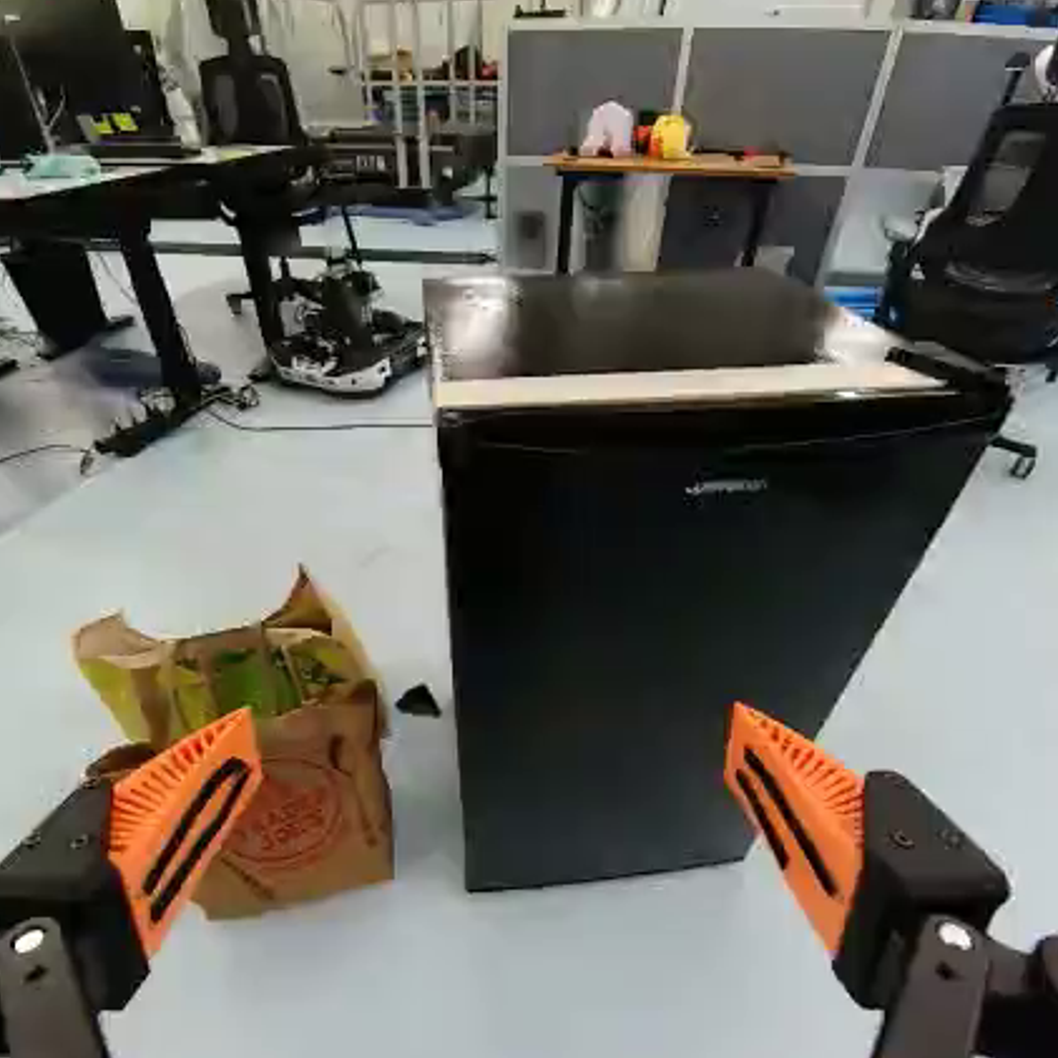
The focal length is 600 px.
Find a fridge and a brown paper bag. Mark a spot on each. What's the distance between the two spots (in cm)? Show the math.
Fridge: at (717, 642), depth ≈ 61.4 cm
Brown paper bag: at (297, 782), depth ≈ 84.6 cm
Difference across the image ≈ 54.8 cm
Depth difference = 84.6 − 61.4 = 23.2 cm
Straight-line distance = √(difference across the image² + depth difference²) = √(54.8² + 23.2²) = 59.5 cm
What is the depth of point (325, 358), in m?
2.394
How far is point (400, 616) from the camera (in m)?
1.423
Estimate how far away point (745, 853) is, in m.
0.956
